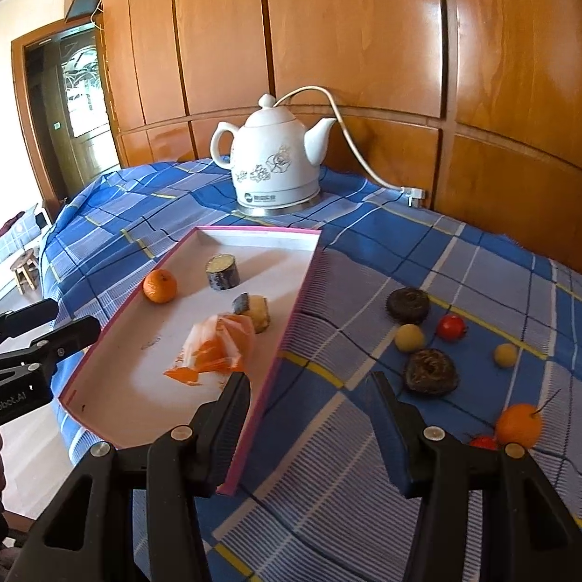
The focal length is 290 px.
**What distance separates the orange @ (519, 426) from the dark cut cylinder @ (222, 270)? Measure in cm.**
Approximately 31.7 cm.

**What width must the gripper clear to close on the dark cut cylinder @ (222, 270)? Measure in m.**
Approximately 0.035 m.

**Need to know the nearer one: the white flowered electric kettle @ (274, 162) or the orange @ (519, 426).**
The orange.

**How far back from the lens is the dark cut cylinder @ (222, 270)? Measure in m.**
Approximately 0.302 m.

